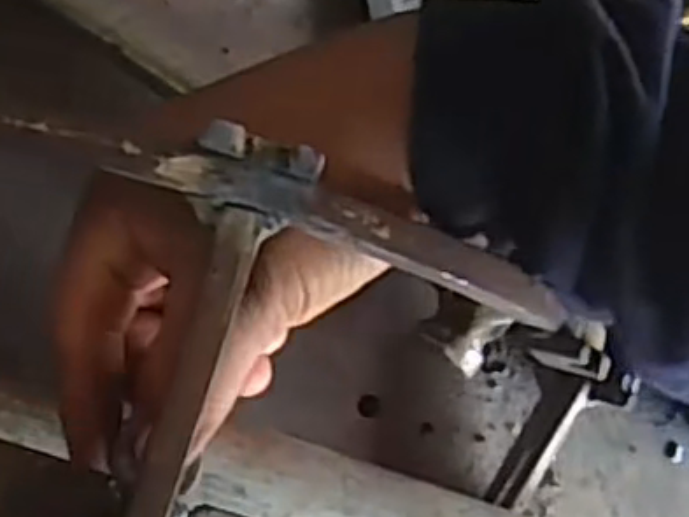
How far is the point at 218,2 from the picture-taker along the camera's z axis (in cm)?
35.3

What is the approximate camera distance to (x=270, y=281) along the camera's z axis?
24.3 cm

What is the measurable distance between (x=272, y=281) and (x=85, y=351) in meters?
0.06

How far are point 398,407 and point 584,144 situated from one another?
154 millimetres

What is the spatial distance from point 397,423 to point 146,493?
14.2 cm

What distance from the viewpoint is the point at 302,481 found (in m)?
0.30

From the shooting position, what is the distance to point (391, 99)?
0.788ft

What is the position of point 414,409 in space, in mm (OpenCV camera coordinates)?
(22, 49, 361)

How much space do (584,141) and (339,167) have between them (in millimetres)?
54

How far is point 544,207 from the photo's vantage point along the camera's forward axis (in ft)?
0.79

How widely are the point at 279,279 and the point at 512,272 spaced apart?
5.4 cm

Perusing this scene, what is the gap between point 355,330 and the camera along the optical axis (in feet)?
1.16

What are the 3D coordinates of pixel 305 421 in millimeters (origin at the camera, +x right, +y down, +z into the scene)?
(-13, 52, 348)

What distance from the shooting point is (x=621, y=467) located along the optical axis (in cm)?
37.5

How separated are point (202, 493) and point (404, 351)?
0.312ft

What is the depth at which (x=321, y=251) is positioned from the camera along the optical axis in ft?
0.80

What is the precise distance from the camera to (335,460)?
312 millimetres

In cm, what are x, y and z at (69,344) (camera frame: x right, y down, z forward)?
(-7.0, 2.2, 26.2)
